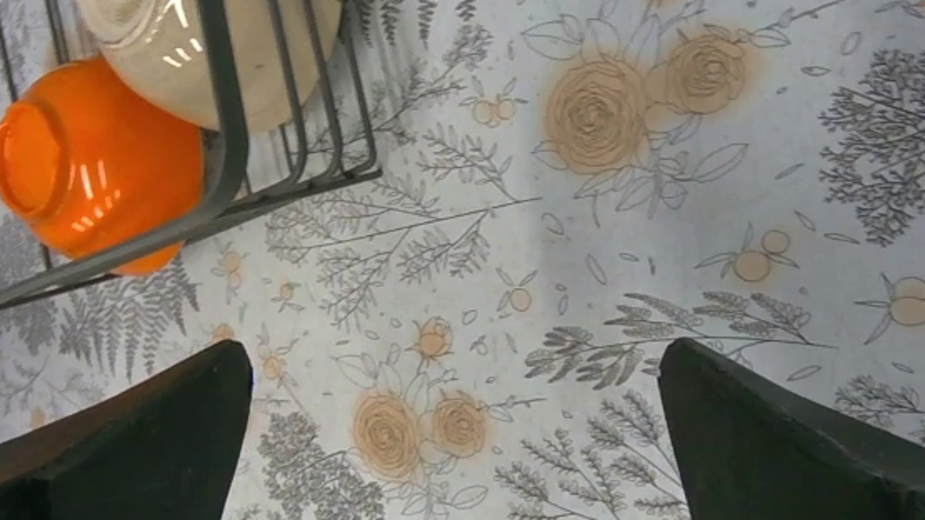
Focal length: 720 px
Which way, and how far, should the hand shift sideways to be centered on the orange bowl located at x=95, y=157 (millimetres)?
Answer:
left 164 mm
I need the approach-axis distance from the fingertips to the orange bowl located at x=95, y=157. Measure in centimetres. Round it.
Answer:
~16 cm
